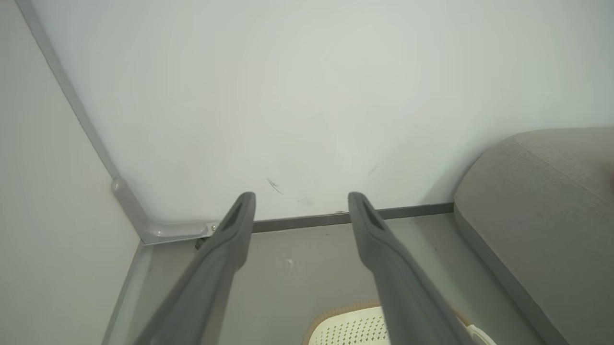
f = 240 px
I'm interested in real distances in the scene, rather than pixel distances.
Between the point at x=408, y=151 and the point at x=490, y=181, the distance is 0.200 metres.
Between the point at x=331, y=154 and the point at x=258, y=228, the distance is 0.319 metres.
Between the point at x=76, y=198 and the point at x=504, y=206, the distance is 0.867 metres.
The point at x=490, y=181 is at a depth of 0.549 metres.
The camera's distance to the point at x=408, y=151 comes out to 0.601 metres.
